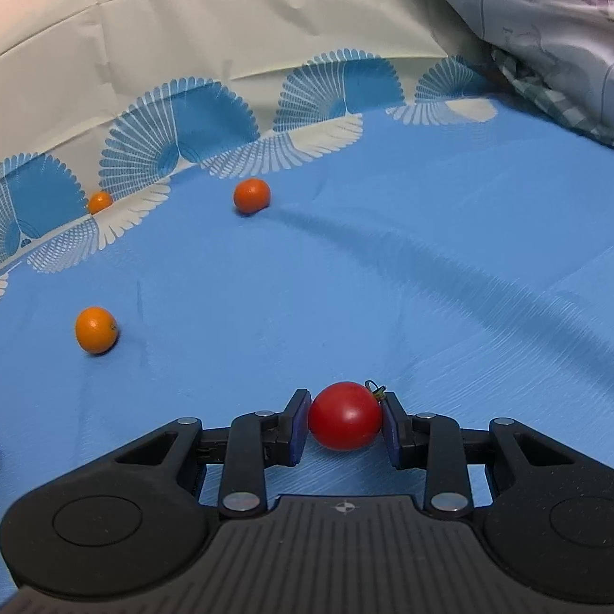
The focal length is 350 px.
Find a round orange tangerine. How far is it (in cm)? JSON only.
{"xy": [96, 329], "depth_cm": 21.6}
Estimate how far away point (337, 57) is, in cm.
47.9
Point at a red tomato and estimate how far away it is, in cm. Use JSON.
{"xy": [345, 414], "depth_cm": 12.3}
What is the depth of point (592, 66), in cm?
35.8
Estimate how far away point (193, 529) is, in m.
0.05
